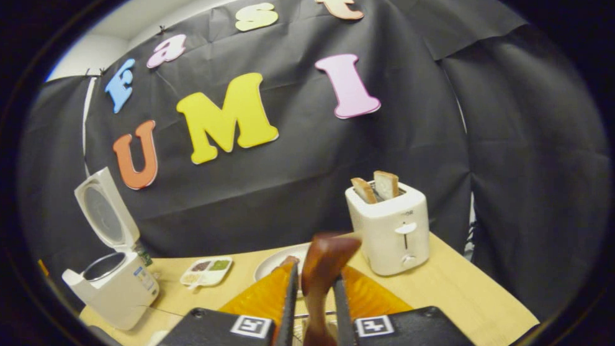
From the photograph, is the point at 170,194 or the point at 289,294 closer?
the point at 289,294

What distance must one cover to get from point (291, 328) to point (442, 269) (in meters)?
0.437

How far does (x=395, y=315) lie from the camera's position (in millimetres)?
57

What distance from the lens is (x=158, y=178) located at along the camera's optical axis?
0.590m

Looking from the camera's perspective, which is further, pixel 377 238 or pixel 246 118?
pixel 246 118

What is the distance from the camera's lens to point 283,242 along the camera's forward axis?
2.138 ft

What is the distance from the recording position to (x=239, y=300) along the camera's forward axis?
3.20 inches

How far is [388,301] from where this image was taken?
0.078 m

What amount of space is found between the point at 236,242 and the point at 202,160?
0.344m

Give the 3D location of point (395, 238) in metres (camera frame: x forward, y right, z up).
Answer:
(0.339, 0.170, -0.141)

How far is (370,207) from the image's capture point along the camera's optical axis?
360 mm

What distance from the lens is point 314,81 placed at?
2.058 ft

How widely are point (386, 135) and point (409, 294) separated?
0.568 m

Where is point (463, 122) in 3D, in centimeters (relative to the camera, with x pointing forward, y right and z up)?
(65.0, 67.9, 27.1)

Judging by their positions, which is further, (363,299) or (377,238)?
(377,238)

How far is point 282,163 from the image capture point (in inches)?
24.93

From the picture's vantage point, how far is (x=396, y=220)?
334mm

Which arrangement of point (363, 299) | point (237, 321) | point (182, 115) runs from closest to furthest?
point (237, 321)
point (363, 299)
point (182, 115)

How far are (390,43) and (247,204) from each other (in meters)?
0.915

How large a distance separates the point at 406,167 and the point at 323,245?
66.8 centimetres

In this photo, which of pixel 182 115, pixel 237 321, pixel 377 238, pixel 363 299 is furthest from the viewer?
pixel 182 115

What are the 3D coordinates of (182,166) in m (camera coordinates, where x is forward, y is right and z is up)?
(0.598, -0.438, 0.035)

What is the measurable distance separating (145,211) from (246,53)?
0.773m
